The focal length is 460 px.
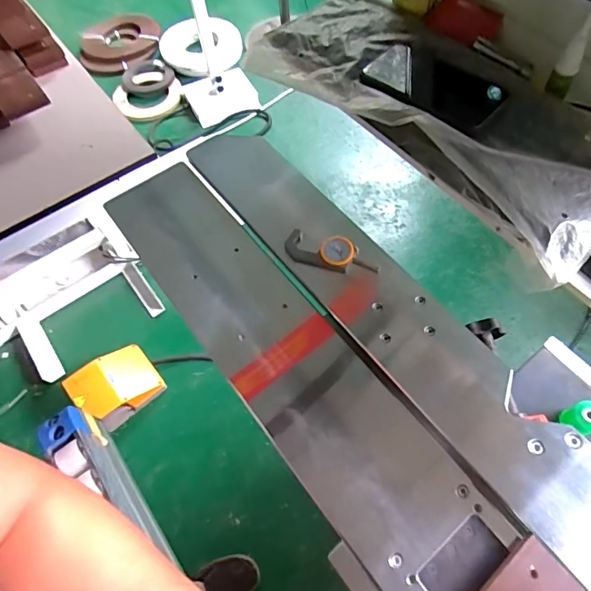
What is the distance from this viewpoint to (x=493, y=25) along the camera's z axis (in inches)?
22.73

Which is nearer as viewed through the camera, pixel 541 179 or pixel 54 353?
pixel 541 179

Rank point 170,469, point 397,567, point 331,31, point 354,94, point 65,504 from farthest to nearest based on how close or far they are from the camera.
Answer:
point 170,469, point 331,31, point 354,94, point 397,567, point 65,504

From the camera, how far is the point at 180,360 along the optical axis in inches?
58.70

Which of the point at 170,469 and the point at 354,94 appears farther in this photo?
the point at 170,469

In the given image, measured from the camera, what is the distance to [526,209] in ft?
1.284

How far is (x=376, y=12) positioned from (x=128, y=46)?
1.739 m

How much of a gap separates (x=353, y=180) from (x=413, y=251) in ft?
1.222

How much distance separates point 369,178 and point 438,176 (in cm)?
140.5

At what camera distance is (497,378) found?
1.662 feet

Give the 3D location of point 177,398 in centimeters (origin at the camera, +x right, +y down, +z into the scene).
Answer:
(-35.1, 30.3, 143.1)

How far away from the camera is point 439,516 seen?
46.7cm

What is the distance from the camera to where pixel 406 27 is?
1.892ft

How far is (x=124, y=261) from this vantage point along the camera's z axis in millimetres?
1594

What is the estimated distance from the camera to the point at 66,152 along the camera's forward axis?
916mm

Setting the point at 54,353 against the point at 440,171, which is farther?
the point at 54,353

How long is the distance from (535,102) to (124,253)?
141.5 centimetres

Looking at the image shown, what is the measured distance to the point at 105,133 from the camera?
89.9 cm

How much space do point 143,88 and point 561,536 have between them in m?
1.990

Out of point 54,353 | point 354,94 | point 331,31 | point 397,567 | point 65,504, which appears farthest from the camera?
point 54,353

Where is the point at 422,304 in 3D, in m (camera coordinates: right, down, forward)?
(0.155, 0.011, 0.554)

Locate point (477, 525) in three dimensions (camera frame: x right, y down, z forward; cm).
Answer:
(18.1, 22.6, 46.2)

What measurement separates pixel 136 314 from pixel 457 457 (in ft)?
4.268
